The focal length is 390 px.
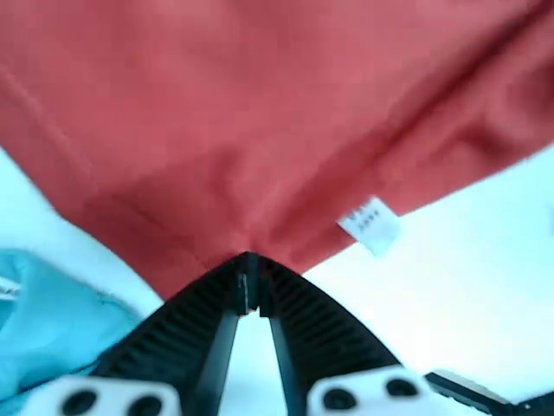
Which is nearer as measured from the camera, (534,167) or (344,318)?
(344,318)

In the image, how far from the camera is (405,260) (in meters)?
0.145

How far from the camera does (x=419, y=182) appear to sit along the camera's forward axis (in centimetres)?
13.0

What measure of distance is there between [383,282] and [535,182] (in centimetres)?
6.1

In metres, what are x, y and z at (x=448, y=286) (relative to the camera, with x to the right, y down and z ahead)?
(0.066, 0.030, 0.152)

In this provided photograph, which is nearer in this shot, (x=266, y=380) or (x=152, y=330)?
(x=152, y=330)

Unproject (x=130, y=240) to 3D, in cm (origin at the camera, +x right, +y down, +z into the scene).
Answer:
(-5.1, 1.1, 13.7)

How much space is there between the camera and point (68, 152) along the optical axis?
119 mm

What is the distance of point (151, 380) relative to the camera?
0.258 feet

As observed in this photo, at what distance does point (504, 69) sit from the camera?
113 millimetres

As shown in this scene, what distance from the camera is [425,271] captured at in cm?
14.8

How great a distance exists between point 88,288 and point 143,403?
8.4 centimetres

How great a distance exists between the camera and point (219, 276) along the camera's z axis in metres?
0.117

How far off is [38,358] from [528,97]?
18.5 cm

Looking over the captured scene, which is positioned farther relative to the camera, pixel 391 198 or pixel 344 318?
pixel 391 198

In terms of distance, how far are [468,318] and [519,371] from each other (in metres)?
0.050

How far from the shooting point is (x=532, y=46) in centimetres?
11.0

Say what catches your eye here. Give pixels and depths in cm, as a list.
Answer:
- small white label (370, 224): 13.7 cm
